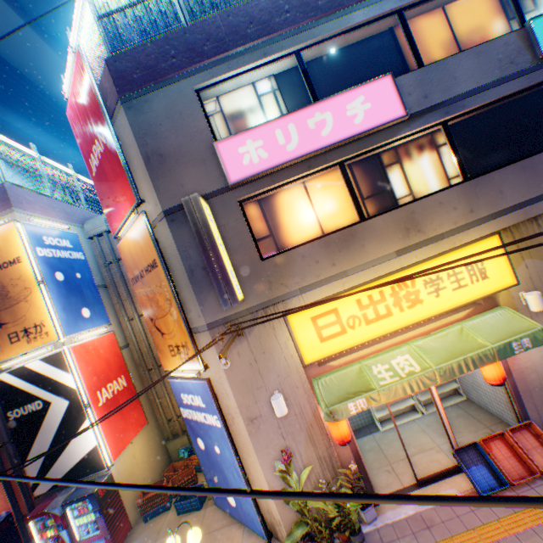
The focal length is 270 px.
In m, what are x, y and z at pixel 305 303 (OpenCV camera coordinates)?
(0.84, 0.78, 6.63)

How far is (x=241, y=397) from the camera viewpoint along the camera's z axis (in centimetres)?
663

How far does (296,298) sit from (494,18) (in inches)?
361

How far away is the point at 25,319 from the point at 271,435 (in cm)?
905

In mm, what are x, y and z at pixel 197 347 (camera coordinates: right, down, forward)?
(-1922, 1965, 7027)

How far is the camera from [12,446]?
9.09 m

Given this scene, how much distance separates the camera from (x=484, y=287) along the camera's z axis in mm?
6703

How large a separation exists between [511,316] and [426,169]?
13.7 feet

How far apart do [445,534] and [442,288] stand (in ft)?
17.1

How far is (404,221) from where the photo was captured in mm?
6621

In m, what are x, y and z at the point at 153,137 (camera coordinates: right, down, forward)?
(-2.93, -3.31, 6.73)

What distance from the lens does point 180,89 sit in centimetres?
673

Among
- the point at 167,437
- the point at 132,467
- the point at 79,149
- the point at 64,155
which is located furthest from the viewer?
the point at 79,149

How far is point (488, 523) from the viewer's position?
5.55 meters

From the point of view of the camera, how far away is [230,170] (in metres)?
6.54

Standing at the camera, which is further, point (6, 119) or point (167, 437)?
point (6, 119)

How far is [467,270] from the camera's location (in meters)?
6.71

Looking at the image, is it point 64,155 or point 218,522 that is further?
point 64,155

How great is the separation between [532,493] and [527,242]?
5.65 meters

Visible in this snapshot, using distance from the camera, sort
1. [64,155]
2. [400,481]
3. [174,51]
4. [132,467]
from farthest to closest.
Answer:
[64,155]
[132,467]
[400,481]
[174,51]

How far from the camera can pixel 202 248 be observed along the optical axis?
579 cm

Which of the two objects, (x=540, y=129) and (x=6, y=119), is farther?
(x=6, y=119)

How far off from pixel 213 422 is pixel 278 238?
5215 mm
